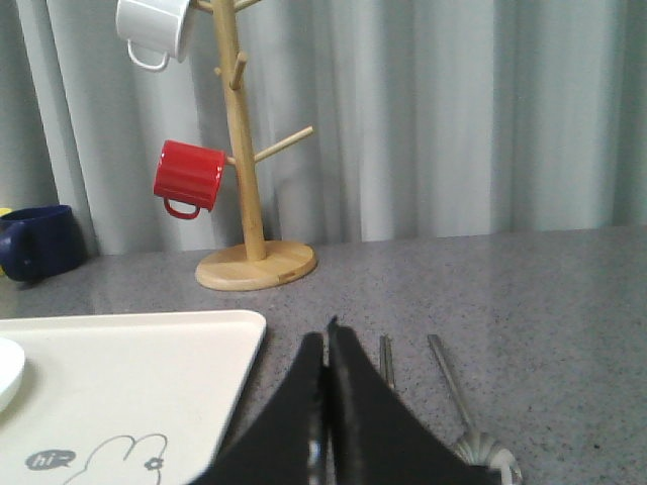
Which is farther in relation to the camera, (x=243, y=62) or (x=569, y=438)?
(x=243, y=62)

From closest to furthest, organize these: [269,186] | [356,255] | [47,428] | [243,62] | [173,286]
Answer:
[47,428]
[243,62]
[173,286]
[356,255]
[269,186]

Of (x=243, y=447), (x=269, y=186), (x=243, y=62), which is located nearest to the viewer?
(x=243, y=447)

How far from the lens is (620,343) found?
1.302 ft

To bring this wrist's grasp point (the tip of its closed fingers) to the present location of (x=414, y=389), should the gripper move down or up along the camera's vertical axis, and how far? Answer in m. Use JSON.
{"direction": "down", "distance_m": 0.082}

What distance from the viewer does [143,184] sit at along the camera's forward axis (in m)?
0.718

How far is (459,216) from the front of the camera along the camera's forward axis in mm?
688

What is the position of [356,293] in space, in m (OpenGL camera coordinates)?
(0.038, -0.067, -0.528)

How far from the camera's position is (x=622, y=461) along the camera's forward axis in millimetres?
280

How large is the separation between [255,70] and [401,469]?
636 millimetres

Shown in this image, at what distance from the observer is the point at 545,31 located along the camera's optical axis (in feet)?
2.018

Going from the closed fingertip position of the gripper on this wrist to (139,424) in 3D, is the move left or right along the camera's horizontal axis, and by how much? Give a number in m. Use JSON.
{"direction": "left", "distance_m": 0.127}

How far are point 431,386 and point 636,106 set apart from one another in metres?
0.495

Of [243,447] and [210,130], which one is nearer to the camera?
[243,447]

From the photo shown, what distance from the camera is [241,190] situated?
598 millimetres

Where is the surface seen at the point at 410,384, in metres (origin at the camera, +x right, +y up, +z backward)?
(0.066, -0.112, -0.366)

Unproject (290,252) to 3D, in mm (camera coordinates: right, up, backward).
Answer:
(-38, -27, -640)

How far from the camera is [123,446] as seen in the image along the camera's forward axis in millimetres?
324

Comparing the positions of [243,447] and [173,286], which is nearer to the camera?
[243,447]

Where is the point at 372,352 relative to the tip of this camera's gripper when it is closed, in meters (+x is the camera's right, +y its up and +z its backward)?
(0.040, -0.069, -0.297)

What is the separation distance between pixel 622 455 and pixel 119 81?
0.673m

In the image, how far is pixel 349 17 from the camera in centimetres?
62.1

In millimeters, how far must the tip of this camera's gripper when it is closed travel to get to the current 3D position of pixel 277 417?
40

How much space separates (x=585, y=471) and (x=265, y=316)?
0.980ft

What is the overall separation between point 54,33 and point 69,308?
0.358m

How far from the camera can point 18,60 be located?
0.686m

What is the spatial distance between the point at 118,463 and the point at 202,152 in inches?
13.63
